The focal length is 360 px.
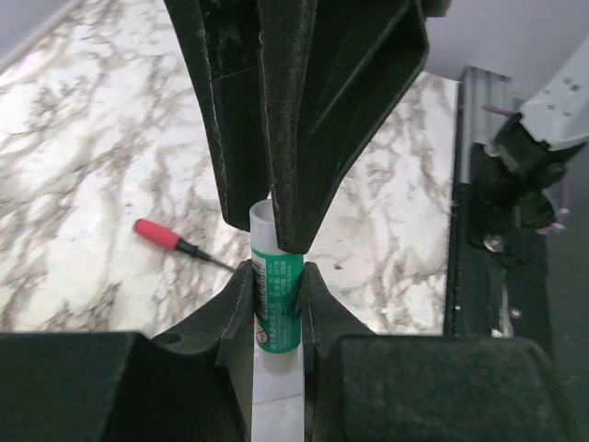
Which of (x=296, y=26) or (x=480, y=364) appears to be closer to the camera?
(x=480, y=364)

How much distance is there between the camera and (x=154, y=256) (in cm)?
43.1

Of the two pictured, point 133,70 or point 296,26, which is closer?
point 296,26

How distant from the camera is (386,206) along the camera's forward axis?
51.5 centimetres

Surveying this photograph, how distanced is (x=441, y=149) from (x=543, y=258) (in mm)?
221

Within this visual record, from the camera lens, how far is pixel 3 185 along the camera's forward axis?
0.450 m

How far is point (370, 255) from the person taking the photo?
18.57 inches

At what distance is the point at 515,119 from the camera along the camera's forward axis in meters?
0.428

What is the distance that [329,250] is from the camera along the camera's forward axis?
467 mm

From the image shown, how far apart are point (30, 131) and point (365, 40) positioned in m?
0.561

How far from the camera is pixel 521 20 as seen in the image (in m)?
0.609

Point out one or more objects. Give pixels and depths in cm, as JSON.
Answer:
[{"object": "glue stick", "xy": [276, 308], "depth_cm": 13.4}]

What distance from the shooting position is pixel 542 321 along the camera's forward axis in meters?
0.453

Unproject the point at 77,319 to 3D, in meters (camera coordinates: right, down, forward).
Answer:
(-0.236, 0.101, 0.383)

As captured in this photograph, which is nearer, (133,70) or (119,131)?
(119,131)

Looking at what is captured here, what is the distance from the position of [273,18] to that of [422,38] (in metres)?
0.056

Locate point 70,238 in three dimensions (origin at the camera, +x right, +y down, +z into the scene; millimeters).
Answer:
(-272, 16, 427)
